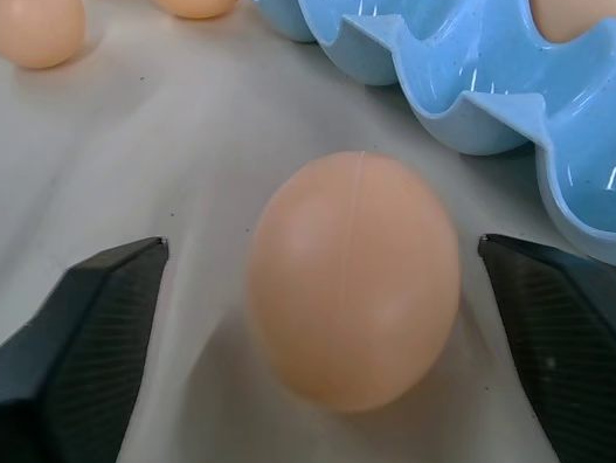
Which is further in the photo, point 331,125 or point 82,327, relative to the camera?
point 331,125

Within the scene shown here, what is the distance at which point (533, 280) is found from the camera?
7.9 centimetres

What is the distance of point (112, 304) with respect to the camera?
0.235ft

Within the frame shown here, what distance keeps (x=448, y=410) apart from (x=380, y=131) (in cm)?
8.8

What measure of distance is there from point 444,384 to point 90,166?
11.8cm

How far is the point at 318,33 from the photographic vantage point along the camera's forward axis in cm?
14.1

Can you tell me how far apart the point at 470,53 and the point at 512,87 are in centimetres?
1.7

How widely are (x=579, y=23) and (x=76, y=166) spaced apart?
0.492ft

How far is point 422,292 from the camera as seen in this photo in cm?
7.7

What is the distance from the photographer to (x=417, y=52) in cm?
13.0

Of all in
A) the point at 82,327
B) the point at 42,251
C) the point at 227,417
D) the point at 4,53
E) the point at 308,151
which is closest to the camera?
the point at 82,327

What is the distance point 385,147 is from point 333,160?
5.6 centimetres

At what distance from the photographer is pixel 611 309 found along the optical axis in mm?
65

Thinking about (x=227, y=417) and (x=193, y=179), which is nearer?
(x=227, y=417)

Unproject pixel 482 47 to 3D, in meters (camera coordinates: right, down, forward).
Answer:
(0.051, -0.054, 0.133)

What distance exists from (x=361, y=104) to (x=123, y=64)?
0.324ft

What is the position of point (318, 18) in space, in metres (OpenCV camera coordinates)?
(0.003, -0.069, 0.146)

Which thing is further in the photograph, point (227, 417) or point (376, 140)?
point (376, 140)

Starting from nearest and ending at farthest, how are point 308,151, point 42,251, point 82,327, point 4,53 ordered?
point 82,327, point 42,251, point 308,151, point 4,53

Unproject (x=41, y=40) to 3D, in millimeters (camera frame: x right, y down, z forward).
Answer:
(-99, -71, 167)

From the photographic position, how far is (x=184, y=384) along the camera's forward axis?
9.6cm

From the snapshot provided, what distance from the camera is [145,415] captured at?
9.2cm

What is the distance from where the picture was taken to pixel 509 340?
93mm
